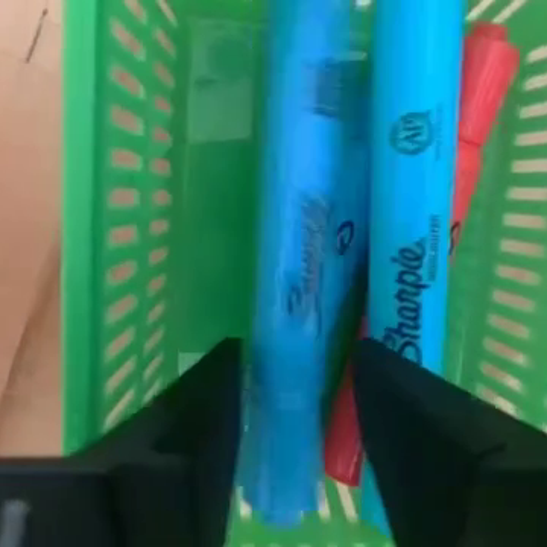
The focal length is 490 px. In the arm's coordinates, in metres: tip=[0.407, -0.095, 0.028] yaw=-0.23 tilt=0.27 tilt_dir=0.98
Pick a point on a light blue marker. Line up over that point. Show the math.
Light blue marker: at (298, 259)
Spot straight below the gripper: (301, 363)
Offset right in the image ≈ -0.002 m
Offset up in the image ≈ 0.024 m
Image right, in the arm's axes = (cos(yaw), sin(yaw)) = (cos(-0.23), sin(-0.23)) = (0.974, -0.228)
Image up, in the arm's axes = (-sin(yaw), cos(yaw)) = (0.228, 0.974)
Move = offset right × image right + offset up × image up = -0.002 × (0.974, -0.228) + 0.024 × (0.228, 0.974) = (0.004, 0.024) m
New position = tip + move = (0.407, -0.095) + (0.004, 0.024) = (0.411, -0.071) m
Distance to move = √(0.004² + 0.024²) = 0.024 m
Lined up to begin with (within 0.02 m)? 0.024 ≥ 0.02, so no
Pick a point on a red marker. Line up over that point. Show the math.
Red marker: at (480, 107)
Spot straight below the gripper: (301, 363)
Offset right in the image ≈ 0.041 m
Offset up in the image ≈ 0.057 m
Image right, in the arm's axes = (cos(yaw), sin(yaw)) = (cos(-0.23), sin(-0.23)) = (0.974, -0.228)
Image up, in the arm's axes = (-sin(yaw), cos(yaw)) = (0.228, 0.974)
Move = offset right × image right + offset up × image up = 0.041 × (0.974, -0.228) + 0.057 × (0.228, 0.974) = (0.053, 0.046) m
New position = tip + move = (0.407, -0.095) + (0.053, 0.046) = (0.460, -0.049) m
Distance to move = √(0.053² + 0.046²) = 0.070 m
Lined up to begin with (within 0.02 m)? 0.070 ≥ 0.02, so no
